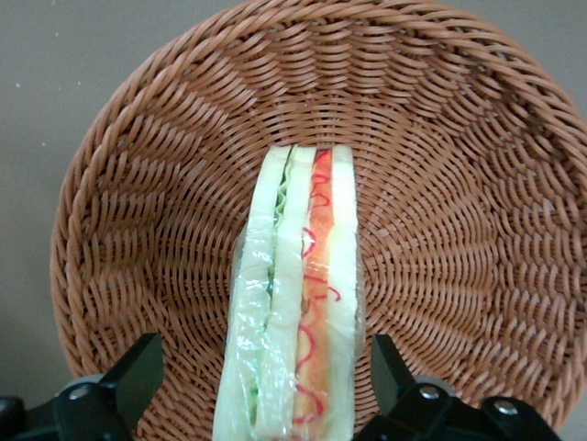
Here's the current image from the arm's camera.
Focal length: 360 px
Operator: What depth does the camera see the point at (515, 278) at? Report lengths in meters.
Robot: Approximately 0.219 m
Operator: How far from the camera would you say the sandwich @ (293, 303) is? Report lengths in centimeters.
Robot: Approximately 14.2 cm
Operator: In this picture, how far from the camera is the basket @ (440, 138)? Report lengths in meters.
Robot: Approximately 0.214 m
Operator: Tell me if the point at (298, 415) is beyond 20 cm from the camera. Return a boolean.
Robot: False
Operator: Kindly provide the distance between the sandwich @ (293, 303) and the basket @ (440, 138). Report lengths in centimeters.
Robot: Approximately 14.1 cm
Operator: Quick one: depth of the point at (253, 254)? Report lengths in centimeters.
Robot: Approximately 15.5 cm
